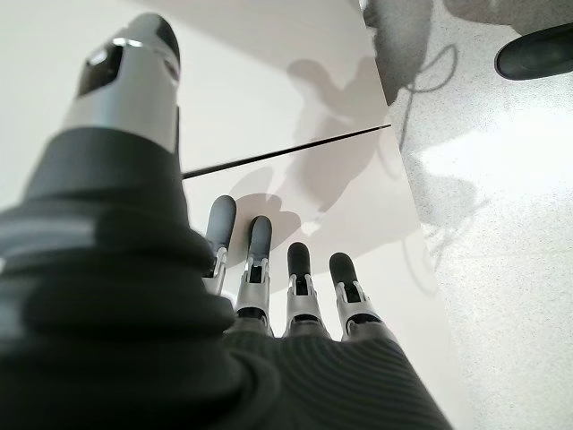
Query: How far is the point at (458, 253) beyond the point at (312, 93) as seen from the camera in centimeters? Reply in plain English.
Result: About 32.0 centimeters further away.
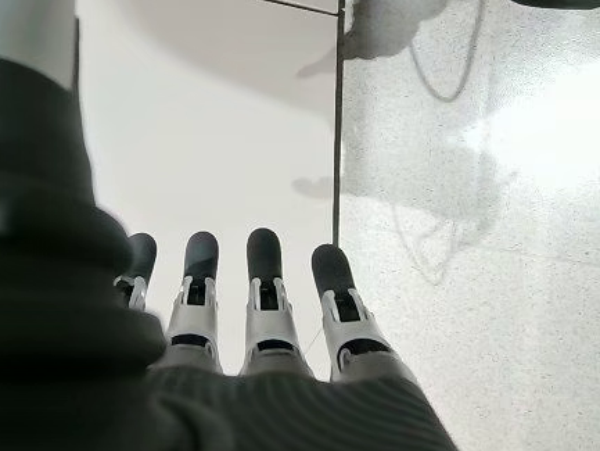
Query: How far is the point at (409, 311) beyond the point at (372, 93) as seen from the camera in centimeters? Reply in plain English.
Result: About 10.0 centimeters further away.
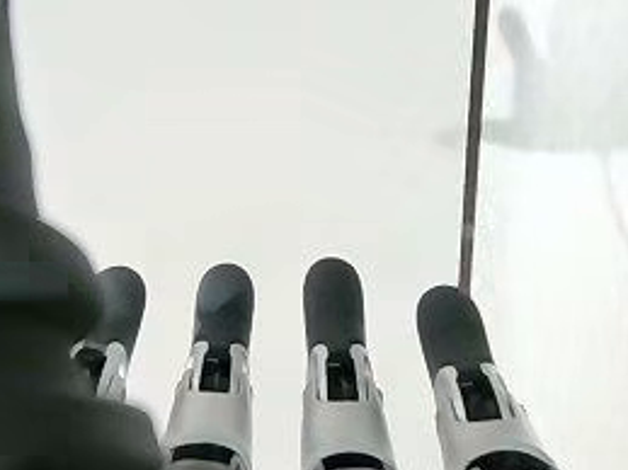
Query: How far is the point at (529, 100) beyond the point at (406, 178) as seen from the camera in centimeters? Reply in plain English.
Result: About 16.0 centimeters further away.
